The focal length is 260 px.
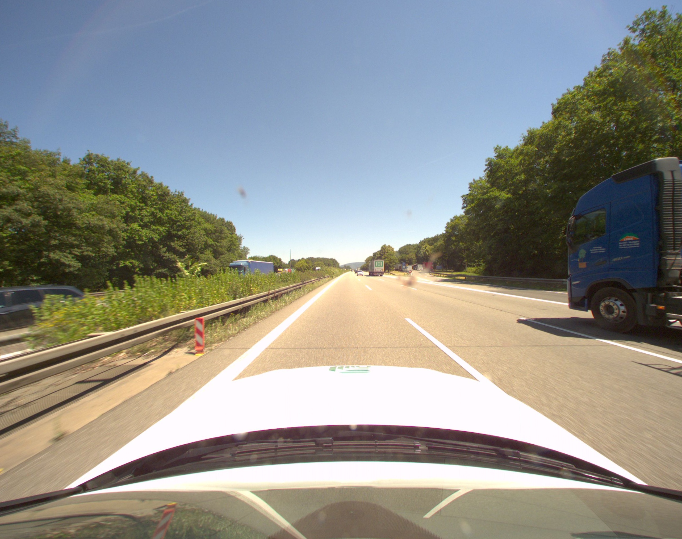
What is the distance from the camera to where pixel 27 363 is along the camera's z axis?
8.68ft

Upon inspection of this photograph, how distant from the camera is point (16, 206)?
2465cm

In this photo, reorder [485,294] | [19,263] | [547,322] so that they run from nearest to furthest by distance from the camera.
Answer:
[547,322], [485,294], [19,263]

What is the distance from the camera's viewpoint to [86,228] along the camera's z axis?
3232 cm

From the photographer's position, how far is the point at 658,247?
4.99 meters

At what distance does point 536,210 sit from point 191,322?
99.0 ft

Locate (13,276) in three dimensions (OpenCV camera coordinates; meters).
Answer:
(-31.92, 0.66, 25.93)

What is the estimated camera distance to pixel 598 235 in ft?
19.6

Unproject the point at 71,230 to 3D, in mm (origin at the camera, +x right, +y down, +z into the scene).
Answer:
(-31205, -4409, 30616)

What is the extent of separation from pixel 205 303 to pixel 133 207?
42.8 meters

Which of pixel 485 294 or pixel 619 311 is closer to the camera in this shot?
pixel 619 311

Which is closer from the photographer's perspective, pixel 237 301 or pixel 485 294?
pixel 237 301

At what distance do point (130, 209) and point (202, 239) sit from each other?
13.9 metres

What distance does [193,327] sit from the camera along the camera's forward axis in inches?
198

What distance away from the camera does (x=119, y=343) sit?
3732mm

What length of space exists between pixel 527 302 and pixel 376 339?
30.4 feet

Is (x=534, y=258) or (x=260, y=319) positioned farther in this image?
(x=534, y=258)

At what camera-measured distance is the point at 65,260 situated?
92.5 feet

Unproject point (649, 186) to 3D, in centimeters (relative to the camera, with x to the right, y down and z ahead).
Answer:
(640, -169, 519)

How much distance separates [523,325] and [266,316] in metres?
7.59

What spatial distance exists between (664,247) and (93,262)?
1900 inches

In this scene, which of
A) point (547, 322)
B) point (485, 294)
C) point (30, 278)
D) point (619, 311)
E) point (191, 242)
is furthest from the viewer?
point (191, 242)

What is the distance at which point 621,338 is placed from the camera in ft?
17.4
